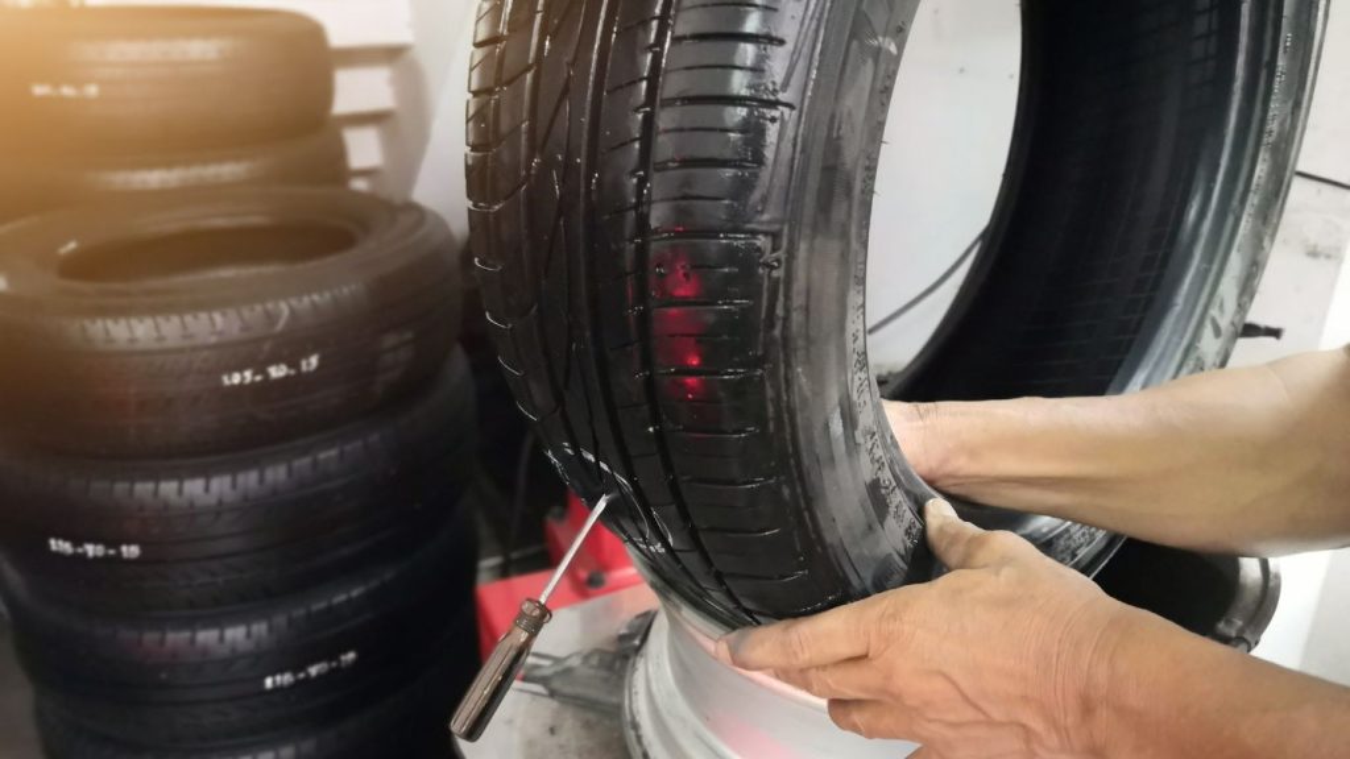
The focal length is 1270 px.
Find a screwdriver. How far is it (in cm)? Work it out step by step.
Location: (514, 647)
Edge pixels: (458, 737), (609, 493)
Size in pixels = sqrt((609 - 458)^2 + (737 - 493)^2) = 287 px
Physical size ≈ 16.0 cm
Depth = focal length * physical size / size in pixels = 1270 * 16.0 / 287 = 70.8 cm
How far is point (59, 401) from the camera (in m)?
1.065
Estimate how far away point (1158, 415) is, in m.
0.883
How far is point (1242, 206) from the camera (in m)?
0.978
